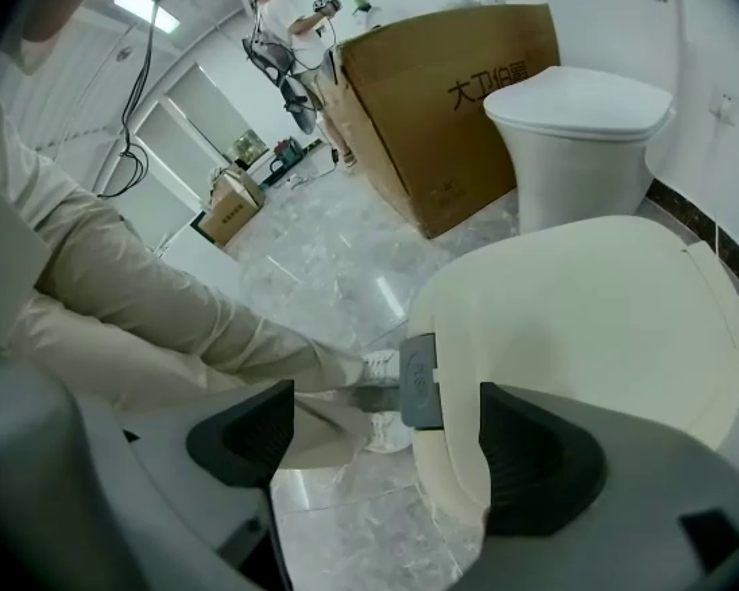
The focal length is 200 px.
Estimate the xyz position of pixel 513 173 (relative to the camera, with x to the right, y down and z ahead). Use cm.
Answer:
(52.3, -44.5, 56.9)

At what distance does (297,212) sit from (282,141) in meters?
2.065

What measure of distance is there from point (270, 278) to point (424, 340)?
1210 mm

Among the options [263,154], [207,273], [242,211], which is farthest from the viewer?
[263,154]

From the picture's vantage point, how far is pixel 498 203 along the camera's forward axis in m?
0.630

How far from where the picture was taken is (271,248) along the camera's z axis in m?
1.377

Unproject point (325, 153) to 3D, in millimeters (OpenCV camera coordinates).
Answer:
(-568, -1764, 2185)

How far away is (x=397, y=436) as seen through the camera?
0.471 m

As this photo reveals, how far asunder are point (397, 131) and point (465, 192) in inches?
12.45

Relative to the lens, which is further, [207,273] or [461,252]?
[207,273]

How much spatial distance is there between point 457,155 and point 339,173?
4.306 ft

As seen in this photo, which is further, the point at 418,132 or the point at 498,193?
the point at 498,193

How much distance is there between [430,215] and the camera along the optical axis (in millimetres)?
625

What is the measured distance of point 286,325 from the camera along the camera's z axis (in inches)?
34.64

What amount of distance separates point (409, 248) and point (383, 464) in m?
0.713

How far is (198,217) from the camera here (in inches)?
87.15

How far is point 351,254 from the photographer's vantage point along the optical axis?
35.36 inches

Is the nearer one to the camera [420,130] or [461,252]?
[420,130]

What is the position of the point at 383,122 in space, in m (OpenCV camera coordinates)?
(0.029, -0.412, 0.390)

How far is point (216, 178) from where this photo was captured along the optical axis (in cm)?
178.1

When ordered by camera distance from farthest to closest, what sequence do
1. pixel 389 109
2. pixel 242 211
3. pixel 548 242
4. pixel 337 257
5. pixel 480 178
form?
pixel 242 211 > pixel 337 257 > pixel 480 178 > pixel 389 109 > pixel 548 242

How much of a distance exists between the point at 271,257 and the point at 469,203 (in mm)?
1234

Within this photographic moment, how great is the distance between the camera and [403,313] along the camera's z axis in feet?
2.073
